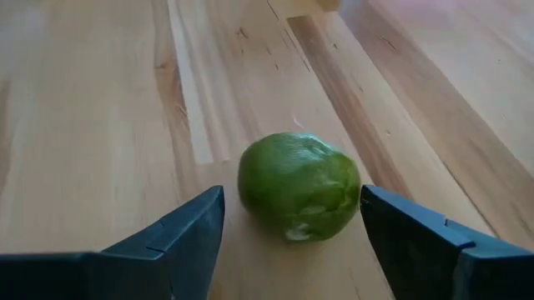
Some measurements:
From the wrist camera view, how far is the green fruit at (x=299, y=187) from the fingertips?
12 millimeters
